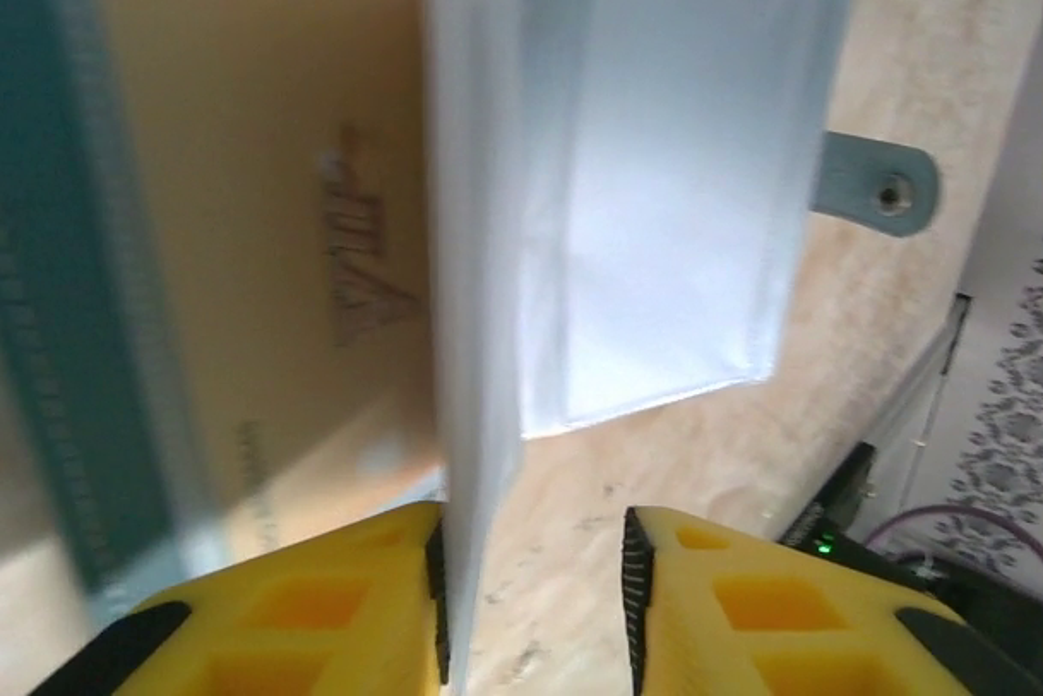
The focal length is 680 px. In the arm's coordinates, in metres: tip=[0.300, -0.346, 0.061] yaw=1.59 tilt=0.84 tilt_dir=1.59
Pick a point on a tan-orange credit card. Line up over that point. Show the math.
Tan-orange credit card: at (259, 216)
Spot straight below the gripper: (390, 431)
Offset right in the image ≈ -0.016 m
Offset up in the image ≈ 0.042 m
Image right, in the arm's axes = (cos(yaw), sin(yaw)) = (cos(1.59), sin(1.59)) = (-0.019, 1.000)
Image up, in the arm's axes = (-sin(yaw), cos(yaw)) = (-1.000, -0.019)
Move = offset right * image right + offset up * image up = -0.016 * (-0.019, 1.000) + 0.042 * (-1.000, -0.019) = (-0.042, -0.017) m
Target = tip + move = (0.300, -0.346) + (-0.042, -0.017) = (0.258, -0.363) m
Distance to move = sqrt((-0.042)^2 + (-0.017)^2) = 0.045 m
Lined up already (within 0.02 m)? 0.045 >= 0.02, so no
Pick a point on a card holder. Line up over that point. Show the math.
Card holder: at (685, 165)
Spot straight below the gripper: (390, 431)
Offset right in the image ≈ 0.063 m
Offset up in the image ≈ 0.036 m
Image right, in the arm's axes = (cos(yaw), sin(yaw)) = (cos(1.59), sin(1.59)) = (-0.019, 1.000)
Image up, in the arm's axes = (-sin(yaw), cos(yaw)) = (-1.000, -0.019)
Move = offset right * image right + offset up * image up = 0.063 * (-0.019, 1.000) + 0.036 * (-1.000, -0.019) = (-0.037, 0.062) m
Target = tip + move = (0.300, -0.346) + (-0.037, 0.062) = (0.263, -0.284) m
Distance to move = sqrt((-0.037)^2 + 0.062^2) = 0.072 m
Lined up already (within 0.02 m)? 0.072 >= 0.02, so no
